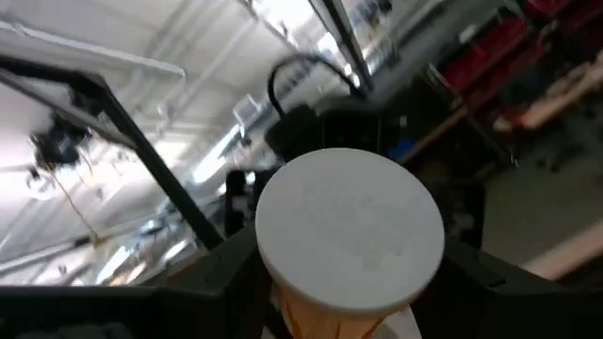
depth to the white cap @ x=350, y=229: 7.7 centimetres.
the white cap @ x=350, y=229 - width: 4.6 centimetres.
